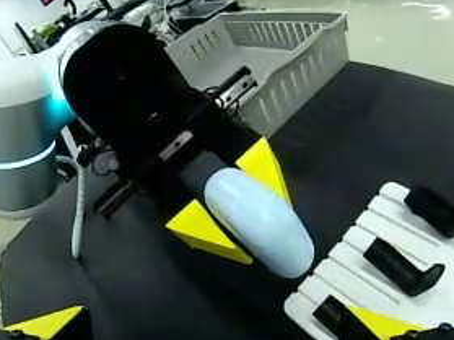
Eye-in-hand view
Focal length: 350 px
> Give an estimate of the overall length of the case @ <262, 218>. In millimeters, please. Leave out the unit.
57
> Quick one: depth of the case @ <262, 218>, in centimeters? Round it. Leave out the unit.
13
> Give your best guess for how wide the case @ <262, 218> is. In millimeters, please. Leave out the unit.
25
